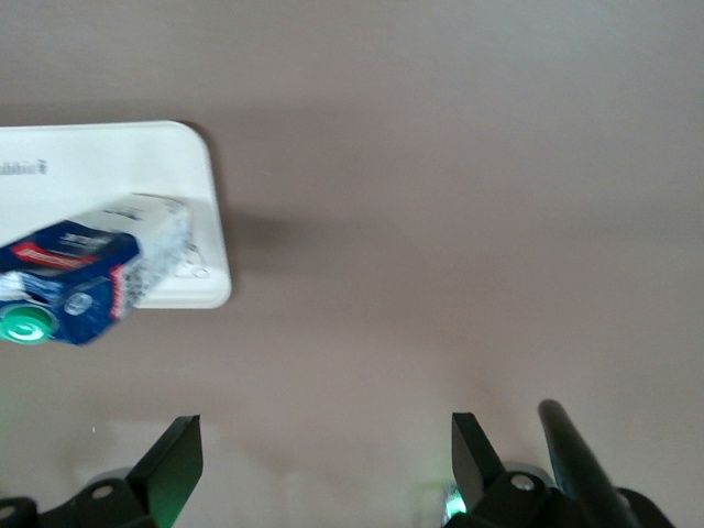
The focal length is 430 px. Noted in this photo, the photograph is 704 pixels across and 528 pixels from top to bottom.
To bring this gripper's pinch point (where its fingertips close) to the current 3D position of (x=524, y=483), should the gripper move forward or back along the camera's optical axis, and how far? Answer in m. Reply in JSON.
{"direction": "back", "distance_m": 0.061}

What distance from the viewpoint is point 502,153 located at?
1.401 feet

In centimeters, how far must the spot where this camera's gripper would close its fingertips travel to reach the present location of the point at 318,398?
44.7

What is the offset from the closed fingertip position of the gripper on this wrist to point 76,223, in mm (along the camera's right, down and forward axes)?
(-231, -96, 203)

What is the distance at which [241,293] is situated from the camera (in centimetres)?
52.3

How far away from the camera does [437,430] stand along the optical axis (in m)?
0.601

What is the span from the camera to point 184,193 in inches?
18.25

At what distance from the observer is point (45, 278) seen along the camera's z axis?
0.291m

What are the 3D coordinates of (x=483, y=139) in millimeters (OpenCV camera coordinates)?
(128, -126, 422)

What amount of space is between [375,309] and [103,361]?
0.389 metres

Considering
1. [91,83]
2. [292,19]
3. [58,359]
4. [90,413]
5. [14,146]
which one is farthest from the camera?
[90,413]

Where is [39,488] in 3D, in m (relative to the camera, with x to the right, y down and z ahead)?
(-0.547, 0.387, 0.731)

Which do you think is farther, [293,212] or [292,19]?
[293,212]

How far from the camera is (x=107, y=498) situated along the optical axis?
0.100 metres

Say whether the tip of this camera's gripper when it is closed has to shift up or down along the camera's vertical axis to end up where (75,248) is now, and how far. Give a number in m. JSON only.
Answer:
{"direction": "up", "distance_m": 0.074}

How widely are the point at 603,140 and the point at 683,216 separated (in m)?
0.126

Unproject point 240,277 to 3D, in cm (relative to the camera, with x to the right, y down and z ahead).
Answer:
(-13.8, 1.4, 51.4)

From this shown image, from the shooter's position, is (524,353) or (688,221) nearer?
(688,221)

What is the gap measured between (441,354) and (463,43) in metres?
0.353

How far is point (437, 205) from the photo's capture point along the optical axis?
0.456m

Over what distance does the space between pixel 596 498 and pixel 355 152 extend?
1.262ft

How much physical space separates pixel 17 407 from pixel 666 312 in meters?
0.905

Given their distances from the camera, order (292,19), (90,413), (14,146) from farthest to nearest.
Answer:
(90,413), (14,146), (292,19)

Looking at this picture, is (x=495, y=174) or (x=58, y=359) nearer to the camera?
(x=495, y=174)

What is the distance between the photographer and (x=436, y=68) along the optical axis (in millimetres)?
397

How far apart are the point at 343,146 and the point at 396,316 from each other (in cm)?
21.2

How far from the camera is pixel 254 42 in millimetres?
398
